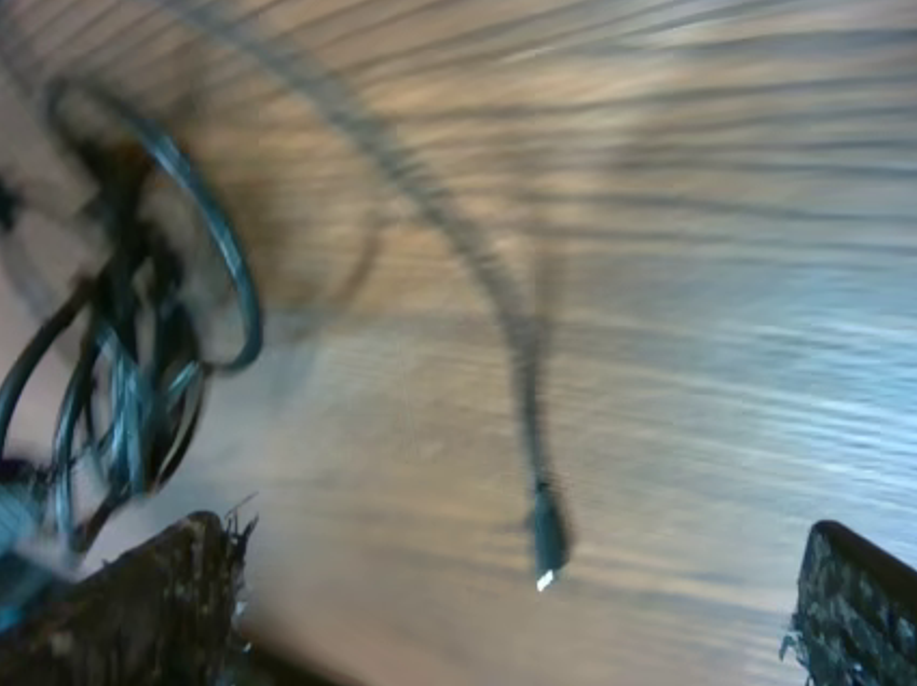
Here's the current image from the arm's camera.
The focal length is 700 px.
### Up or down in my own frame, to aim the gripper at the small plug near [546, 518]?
down

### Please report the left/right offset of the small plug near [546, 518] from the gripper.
right by 0.2 inches

